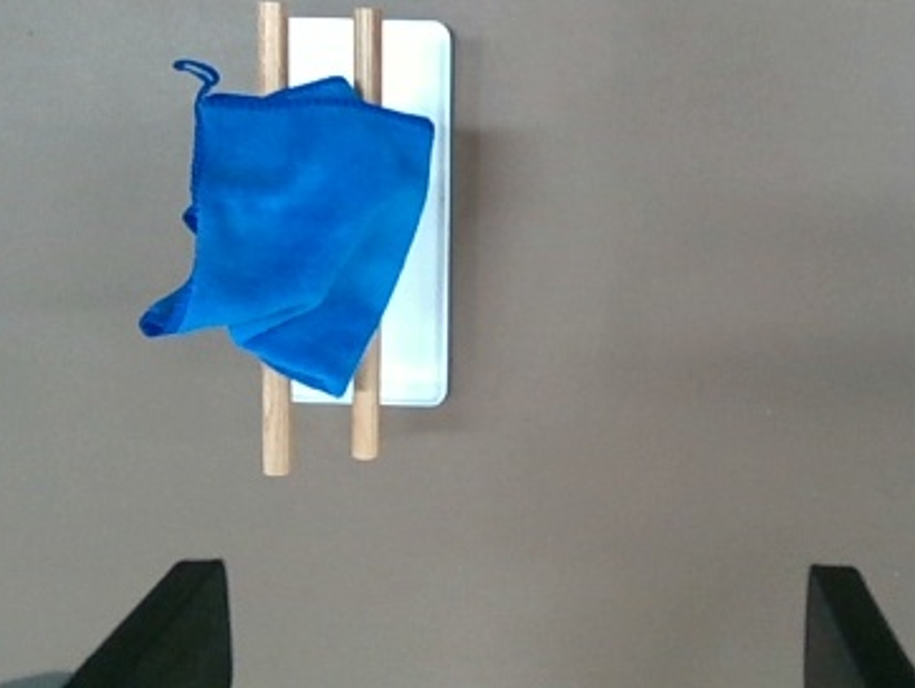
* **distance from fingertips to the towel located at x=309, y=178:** 33.1 centimetres
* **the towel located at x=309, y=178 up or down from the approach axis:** up
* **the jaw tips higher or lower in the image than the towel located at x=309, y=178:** lower
